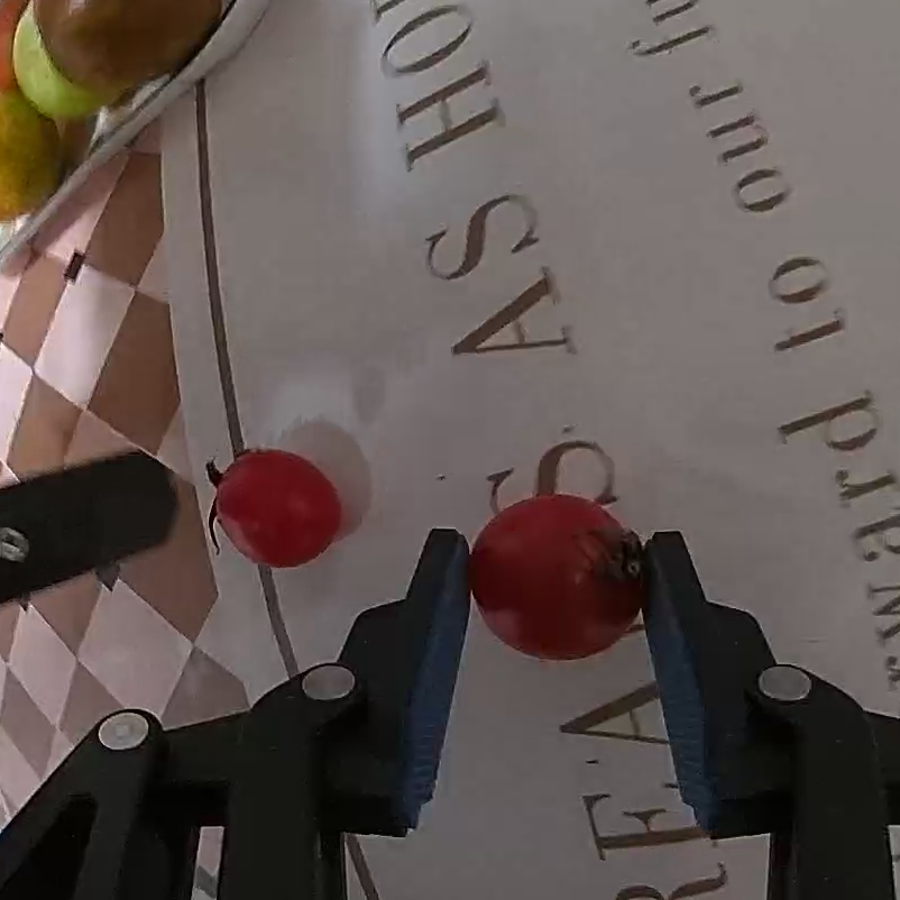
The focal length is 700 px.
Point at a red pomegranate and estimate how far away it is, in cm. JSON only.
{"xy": [556, 578], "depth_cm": 11.3}
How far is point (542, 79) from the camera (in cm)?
16.2
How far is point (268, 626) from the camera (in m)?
0.175
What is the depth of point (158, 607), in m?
0.193
